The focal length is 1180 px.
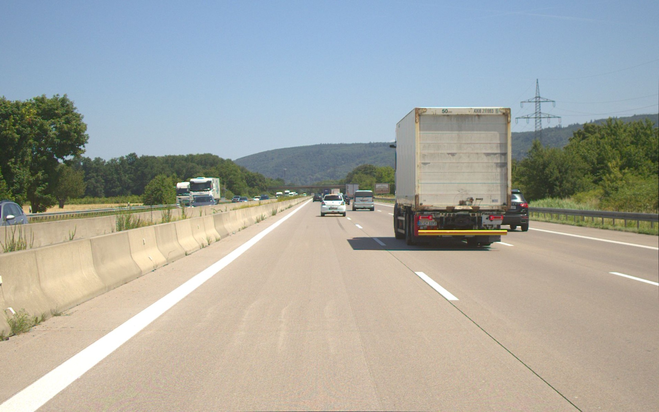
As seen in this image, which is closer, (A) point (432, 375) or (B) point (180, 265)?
(A) point (432, 375)

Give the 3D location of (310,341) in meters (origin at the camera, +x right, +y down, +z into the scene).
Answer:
(-0.17, 1.43, 12.16)

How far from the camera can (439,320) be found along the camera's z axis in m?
14.2

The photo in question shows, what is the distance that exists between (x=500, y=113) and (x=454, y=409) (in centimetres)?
2235

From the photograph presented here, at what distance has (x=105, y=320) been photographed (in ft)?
46.1

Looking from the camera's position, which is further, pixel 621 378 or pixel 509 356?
pixel 509 356

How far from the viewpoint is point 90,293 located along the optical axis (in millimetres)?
16255

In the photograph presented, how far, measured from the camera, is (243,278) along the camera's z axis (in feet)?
68.6

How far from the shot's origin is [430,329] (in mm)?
13282

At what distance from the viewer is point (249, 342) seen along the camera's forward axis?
1199cm

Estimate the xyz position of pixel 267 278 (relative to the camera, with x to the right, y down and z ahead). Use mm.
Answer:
(-1059, 1361, 20957)

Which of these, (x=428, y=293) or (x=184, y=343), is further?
(x=428, y=293)

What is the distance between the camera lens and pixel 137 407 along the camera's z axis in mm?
8471

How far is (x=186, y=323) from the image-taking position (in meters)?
13.8

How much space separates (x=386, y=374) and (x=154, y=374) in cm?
198

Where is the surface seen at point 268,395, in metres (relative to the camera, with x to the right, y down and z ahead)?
(-0.45, 1.48, 9.03)

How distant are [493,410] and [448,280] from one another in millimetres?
12436

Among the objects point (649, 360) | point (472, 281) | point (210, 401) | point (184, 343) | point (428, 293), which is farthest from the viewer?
point (472, 281)

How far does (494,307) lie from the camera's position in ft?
51.6

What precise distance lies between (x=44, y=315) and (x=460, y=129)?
18120mm

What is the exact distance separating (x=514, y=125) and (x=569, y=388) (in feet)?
69.8

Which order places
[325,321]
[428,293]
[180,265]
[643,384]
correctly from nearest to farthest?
[643,384] → [325,321] → [428,293] → [180,265]

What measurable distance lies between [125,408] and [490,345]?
4.75 metres
